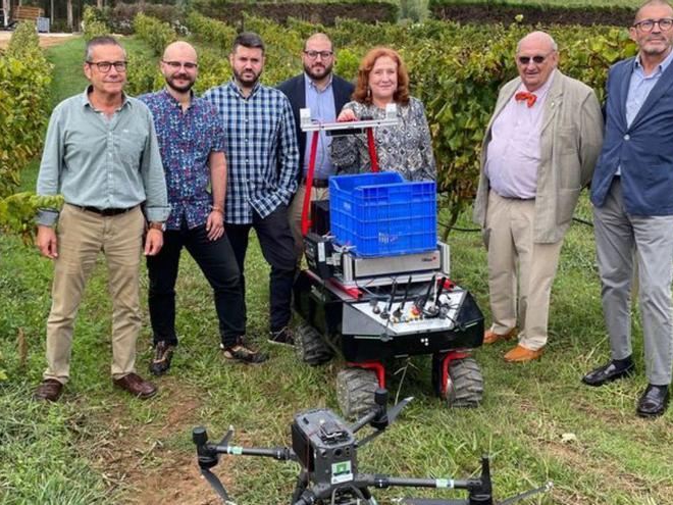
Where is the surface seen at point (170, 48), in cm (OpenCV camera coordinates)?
(-93, -114, 459)

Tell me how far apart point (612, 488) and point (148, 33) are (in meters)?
33.8

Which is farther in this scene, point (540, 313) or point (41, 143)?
point (41, 143)

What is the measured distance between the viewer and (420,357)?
17.0 feet

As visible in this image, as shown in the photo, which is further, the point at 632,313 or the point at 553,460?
the point at 632,313

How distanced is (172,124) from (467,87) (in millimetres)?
2757

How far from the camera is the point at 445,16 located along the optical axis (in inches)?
1890

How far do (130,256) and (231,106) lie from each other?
3.78 feet

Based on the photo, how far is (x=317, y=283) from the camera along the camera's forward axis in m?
4.78

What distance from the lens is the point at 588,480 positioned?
3787 millimetres

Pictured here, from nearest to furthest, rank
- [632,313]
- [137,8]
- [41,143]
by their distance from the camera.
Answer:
[632,313] < [41,143] < [137,8]

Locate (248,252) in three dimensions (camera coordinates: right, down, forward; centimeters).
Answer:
(-82, 0, 767)

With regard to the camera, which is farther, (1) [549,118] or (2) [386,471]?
(1) [549,118]

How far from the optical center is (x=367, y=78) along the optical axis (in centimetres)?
500

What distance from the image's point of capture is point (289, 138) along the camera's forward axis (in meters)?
5.14

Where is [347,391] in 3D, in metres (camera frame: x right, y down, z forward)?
(0.05, 0.72, 4.30)

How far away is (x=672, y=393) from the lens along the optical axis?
4663 mm

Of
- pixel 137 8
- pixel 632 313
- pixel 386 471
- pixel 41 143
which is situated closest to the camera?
pixel 386 471

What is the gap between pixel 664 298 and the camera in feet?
14.4

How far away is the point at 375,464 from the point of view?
152 inches

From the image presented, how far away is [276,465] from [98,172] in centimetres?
175

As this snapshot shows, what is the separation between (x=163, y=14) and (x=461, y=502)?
46.9 m

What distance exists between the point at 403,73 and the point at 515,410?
6.73 feet
